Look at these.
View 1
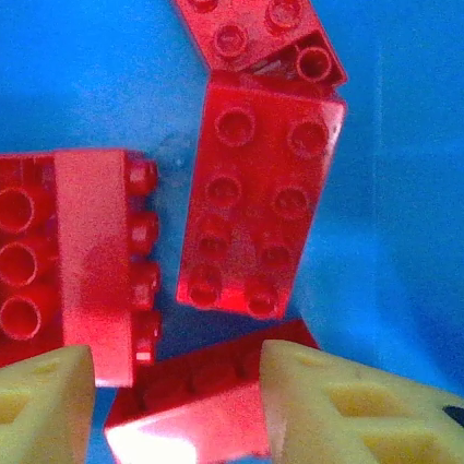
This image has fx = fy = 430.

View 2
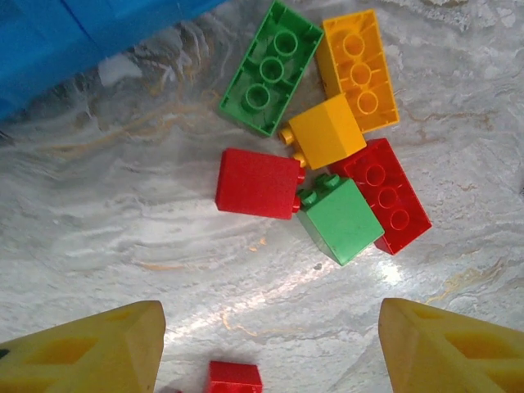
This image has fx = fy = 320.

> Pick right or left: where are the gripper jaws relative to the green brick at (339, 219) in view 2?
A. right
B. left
B
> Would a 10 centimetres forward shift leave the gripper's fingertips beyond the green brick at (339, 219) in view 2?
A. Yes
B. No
A
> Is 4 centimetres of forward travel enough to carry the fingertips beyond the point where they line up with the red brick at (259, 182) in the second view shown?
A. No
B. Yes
A
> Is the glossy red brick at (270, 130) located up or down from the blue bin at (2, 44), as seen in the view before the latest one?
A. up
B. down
B
